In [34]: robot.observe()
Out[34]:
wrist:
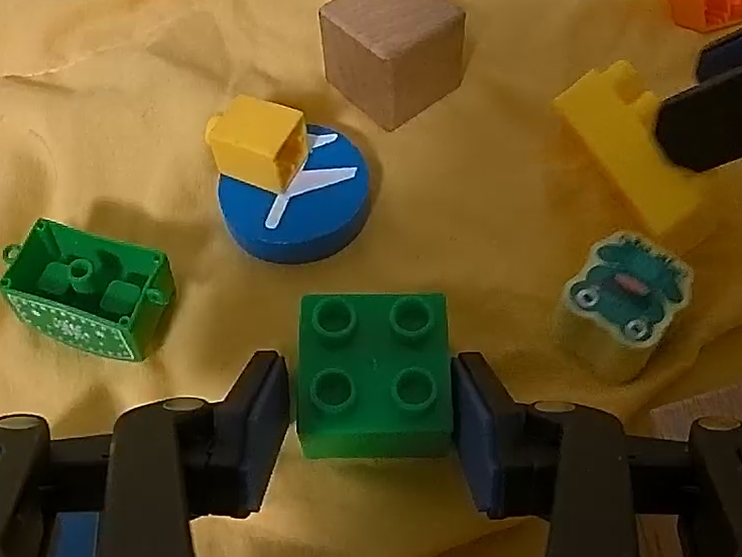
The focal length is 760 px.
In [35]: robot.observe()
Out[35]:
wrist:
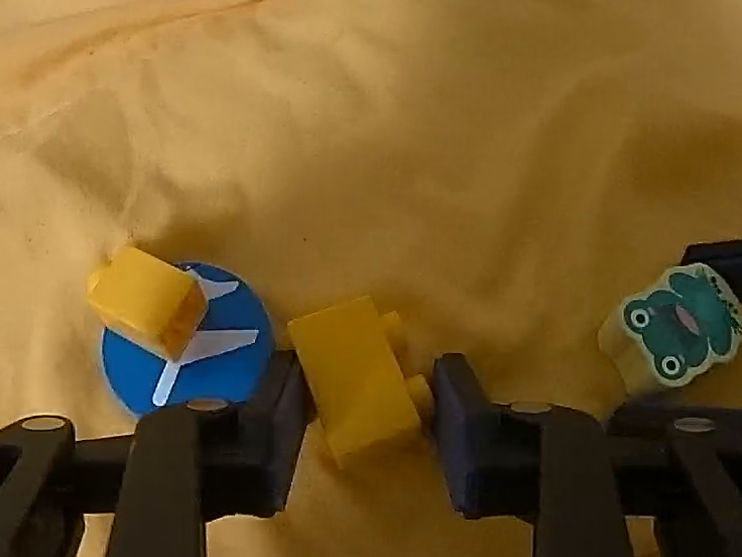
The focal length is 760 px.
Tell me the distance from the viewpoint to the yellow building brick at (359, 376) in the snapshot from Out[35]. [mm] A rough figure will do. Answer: 146 millimetres from the camera.
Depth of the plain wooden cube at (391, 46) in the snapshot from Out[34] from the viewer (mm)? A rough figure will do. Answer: Roughly 188 millimetres.
